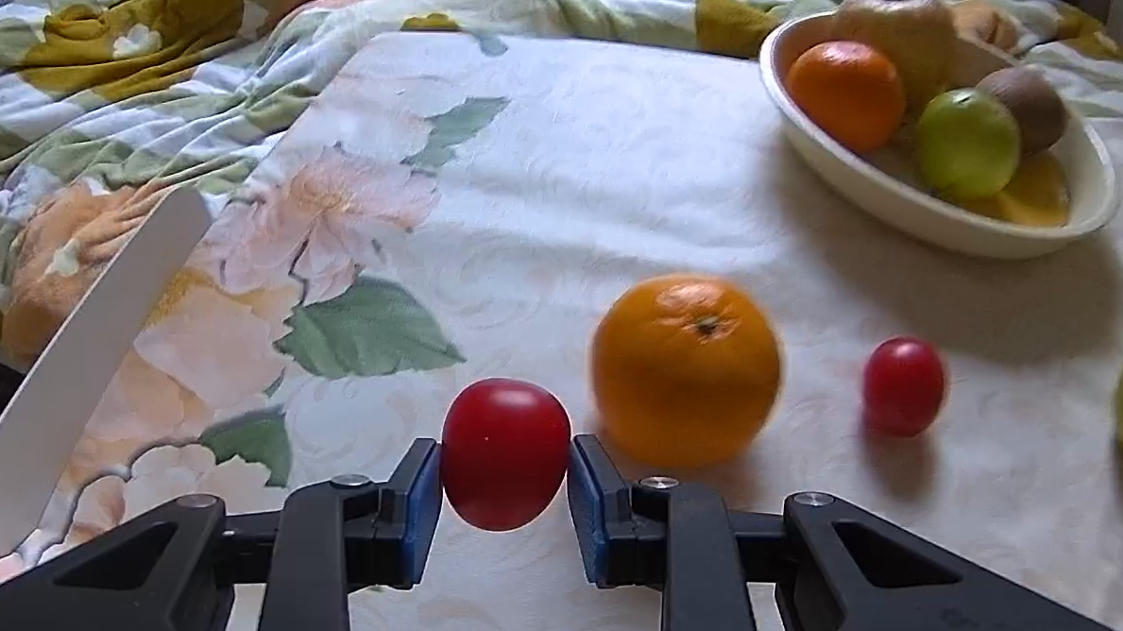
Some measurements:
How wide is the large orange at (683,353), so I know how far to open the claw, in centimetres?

5.4cm

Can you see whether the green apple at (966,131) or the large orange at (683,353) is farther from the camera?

The green apple

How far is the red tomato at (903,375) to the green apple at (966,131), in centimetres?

13.5cm

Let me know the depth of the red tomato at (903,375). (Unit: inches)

7.8in

